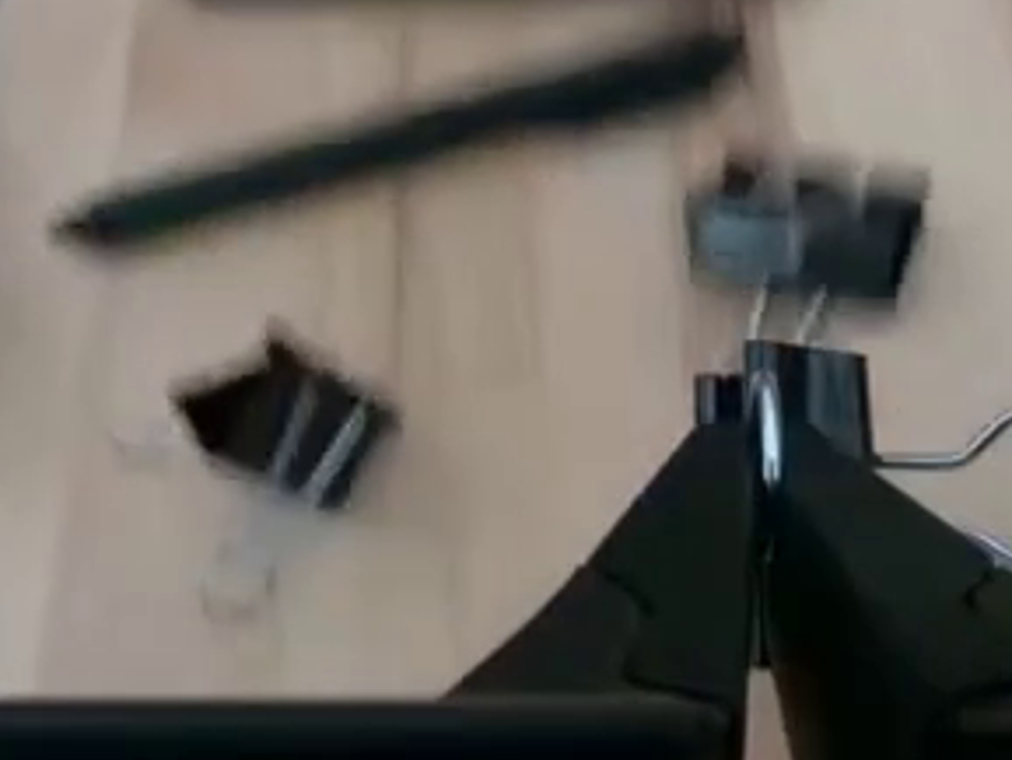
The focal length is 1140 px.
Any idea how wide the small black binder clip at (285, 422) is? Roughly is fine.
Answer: 2cm.
